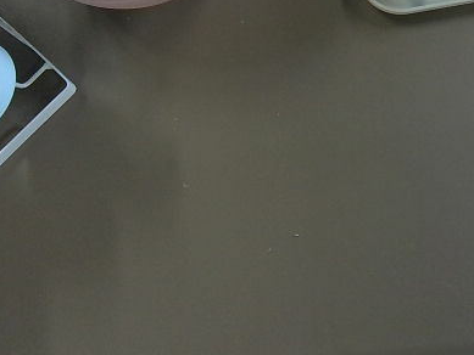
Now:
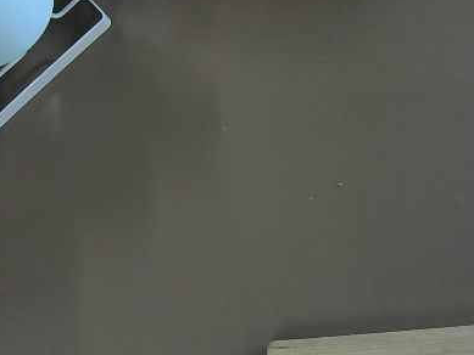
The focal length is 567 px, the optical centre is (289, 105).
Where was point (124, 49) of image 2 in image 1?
[89, 113]
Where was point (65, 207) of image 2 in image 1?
[35, 268]
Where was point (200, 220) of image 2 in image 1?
[164, 275]
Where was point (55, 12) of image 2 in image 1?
[21, 83]
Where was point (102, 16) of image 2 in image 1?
[67, 83]
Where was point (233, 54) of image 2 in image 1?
[192, 114]
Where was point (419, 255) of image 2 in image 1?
[372, 301]
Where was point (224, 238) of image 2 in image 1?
[187, 292]
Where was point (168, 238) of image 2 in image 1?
[134, 294]
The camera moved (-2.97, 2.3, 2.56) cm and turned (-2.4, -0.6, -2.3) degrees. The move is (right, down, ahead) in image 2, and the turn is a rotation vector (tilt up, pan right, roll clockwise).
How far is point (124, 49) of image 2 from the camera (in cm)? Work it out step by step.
In image 1: (89, 113)
Lens distortion: small
Without the rotation = (89, 113) rotated by (2.4, 0.6, 2.3) degrees = (96, 81)
Parallax in y = 81 - 49 = 32 px
Pixels from centre = 81 - 105 = -24 px
Depth = (focal length · move down - pixels from centre · move ahead) / parallax = (567 · 2.3 - (-24) · 2.56) / 32 = (1304.1 - (-61.44)) / 32 = 1365.54 / 32 = 42.7 cm
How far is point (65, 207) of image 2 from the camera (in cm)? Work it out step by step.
In image 1: (35, 268)
Lens distortion: small
Without the rotation = (35, 268) rotated by (2.4, 0.6, 2.3) degrees = (39, 232)
Parallax in x = 39 - 65 = -26 px
Pixels from centre = 39 - 289 = -250 px
Depth = (focal length · move right - pixels from centre · move ahead) / parallax = (567 · (-2.97) - (-250) · 2.56) / (-26) = (-1683.99 - (-640)) / (-26) = -1043.99 / (-26) = 40.2 cm
